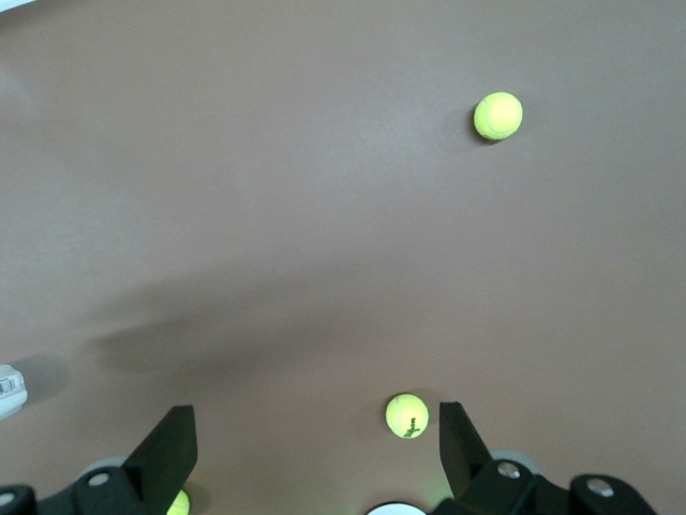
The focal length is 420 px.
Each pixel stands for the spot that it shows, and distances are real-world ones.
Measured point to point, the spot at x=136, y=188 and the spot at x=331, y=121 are 328 millimetres apart.
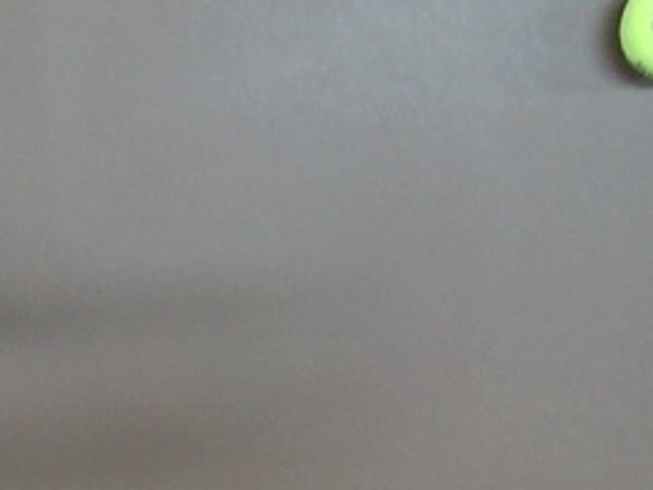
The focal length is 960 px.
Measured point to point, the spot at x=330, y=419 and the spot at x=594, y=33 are 315 millimetres apart.
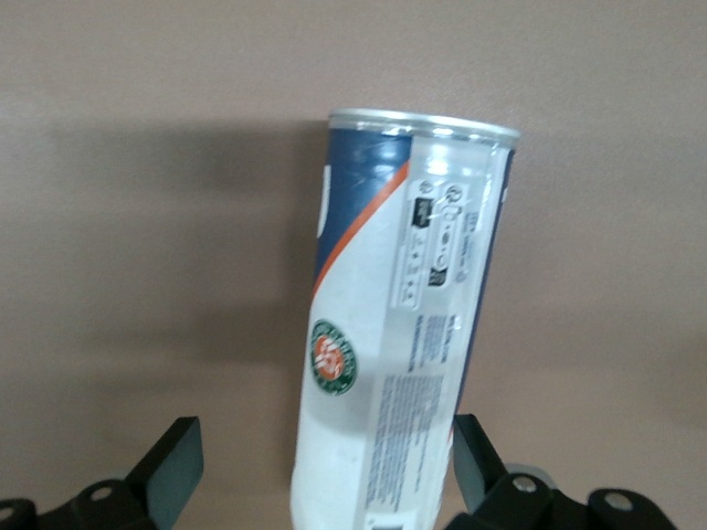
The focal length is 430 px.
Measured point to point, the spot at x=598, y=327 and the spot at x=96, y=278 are 268 millimetres apart.
